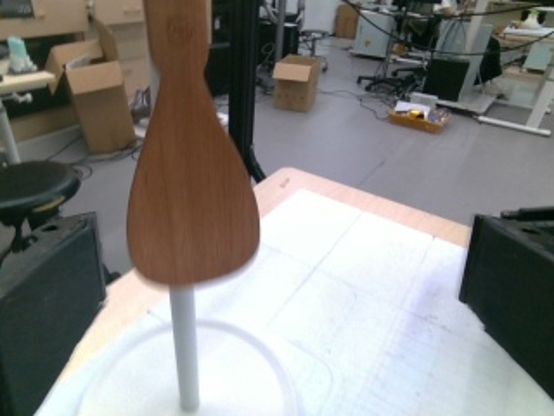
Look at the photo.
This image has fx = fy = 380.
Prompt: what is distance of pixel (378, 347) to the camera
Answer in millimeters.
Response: 449

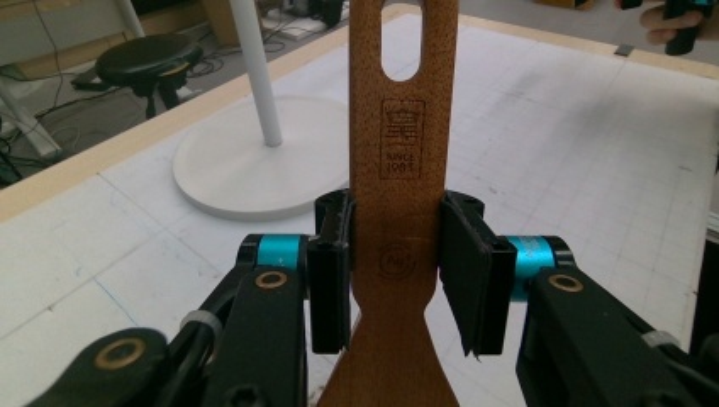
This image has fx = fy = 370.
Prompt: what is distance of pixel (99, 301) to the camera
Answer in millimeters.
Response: 276

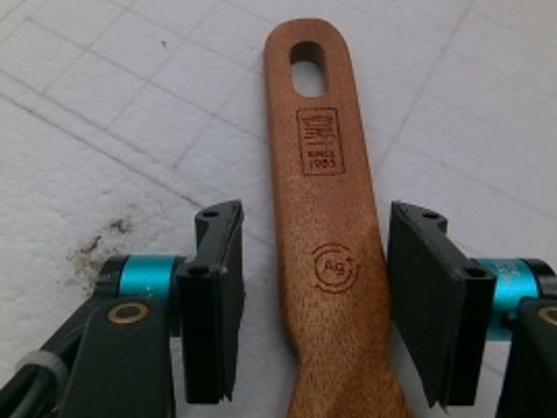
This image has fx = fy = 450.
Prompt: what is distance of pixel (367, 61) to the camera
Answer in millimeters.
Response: 139

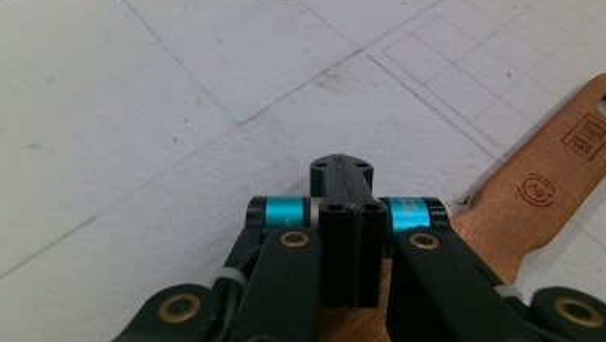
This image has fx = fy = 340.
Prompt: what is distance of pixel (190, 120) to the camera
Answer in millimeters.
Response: 129

